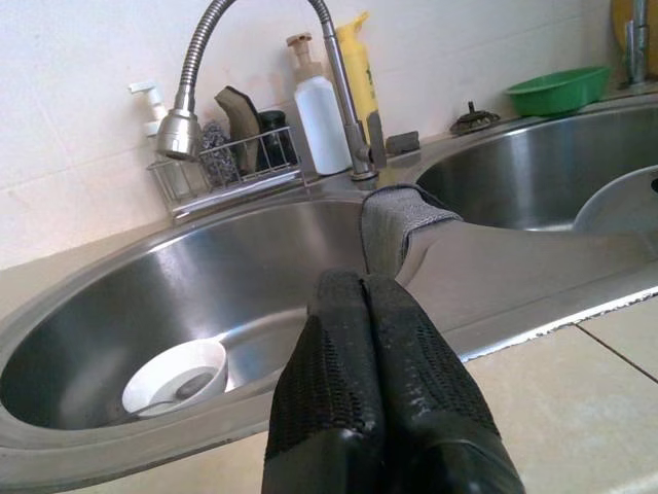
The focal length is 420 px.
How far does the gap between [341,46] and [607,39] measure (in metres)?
0.450

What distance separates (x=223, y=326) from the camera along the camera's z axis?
548 millimetres

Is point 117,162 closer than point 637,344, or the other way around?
point 637,344

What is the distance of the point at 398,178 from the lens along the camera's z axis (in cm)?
51.4

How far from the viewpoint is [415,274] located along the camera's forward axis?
0.935 feet

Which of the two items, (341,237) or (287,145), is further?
(287,145)

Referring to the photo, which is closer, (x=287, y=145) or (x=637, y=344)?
(x=637, y=344)

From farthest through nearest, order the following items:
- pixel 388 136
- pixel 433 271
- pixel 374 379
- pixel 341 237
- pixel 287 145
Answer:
pixel 388 136
pixel 287 145
pixel 341 237
pixel 433 271
pixel 374 379

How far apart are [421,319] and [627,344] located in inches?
5.68

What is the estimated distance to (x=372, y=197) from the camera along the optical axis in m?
0.464

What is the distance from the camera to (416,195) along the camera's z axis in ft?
1.426

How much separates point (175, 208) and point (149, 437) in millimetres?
396

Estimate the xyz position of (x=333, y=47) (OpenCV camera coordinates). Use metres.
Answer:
(0.002, -0.233, 0.494)

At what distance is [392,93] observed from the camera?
632 millimetres

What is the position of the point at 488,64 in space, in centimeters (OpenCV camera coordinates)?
(24.3, -28.1, 64.9)

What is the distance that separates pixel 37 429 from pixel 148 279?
10.96 inches

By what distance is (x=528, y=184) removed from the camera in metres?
0.577

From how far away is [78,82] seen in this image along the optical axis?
0.548m

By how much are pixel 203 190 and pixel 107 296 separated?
0.184m

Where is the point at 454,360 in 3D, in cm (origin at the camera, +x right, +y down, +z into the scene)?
(1.9, 1.8, 6.7)

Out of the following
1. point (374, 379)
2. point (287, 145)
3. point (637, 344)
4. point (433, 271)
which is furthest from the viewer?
point (287, 145)

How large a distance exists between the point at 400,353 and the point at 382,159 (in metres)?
0.472

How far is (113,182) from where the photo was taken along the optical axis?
1.958 feet
